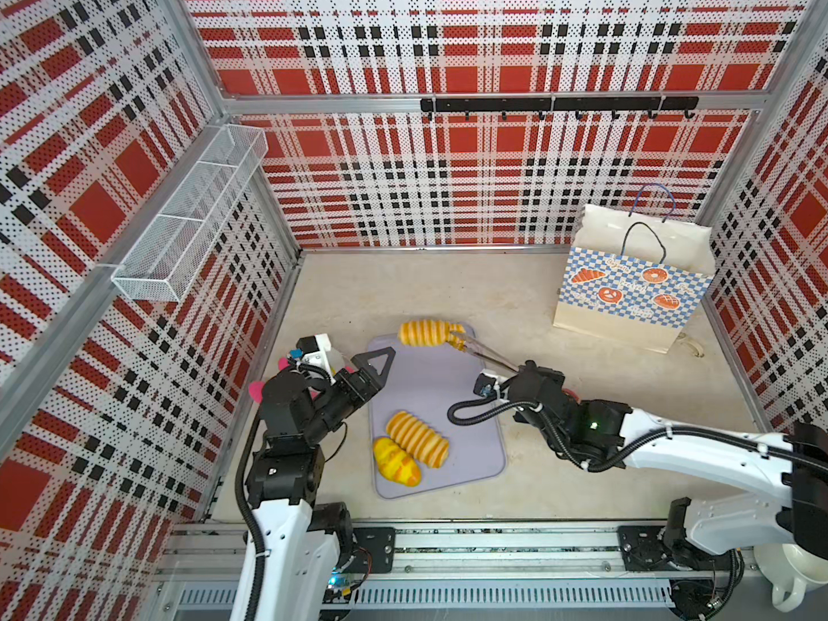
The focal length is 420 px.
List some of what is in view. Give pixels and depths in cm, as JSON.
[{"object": "blue checkered paper bag", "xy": [634, 275], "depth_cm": 86.5}, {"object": "white ceramic mug", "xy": [792, 599], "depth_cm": 64.4}, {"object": "white wire mesh basket", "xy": [162, 265], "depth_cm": 69.2}]
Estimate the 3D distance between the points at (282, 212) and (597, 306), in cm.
87.6
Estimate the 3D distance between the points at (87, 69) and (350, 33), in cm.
42.4
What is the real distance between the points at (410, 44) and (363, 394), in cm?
67.8
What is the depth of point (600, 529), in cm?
78.2
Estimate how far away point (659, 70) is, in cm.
87.7
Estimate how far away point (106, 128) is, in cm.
64.6
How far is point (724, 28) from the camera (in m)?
0.819
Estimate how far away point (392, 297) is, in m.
1.146
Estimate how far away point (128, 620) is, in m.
0.679
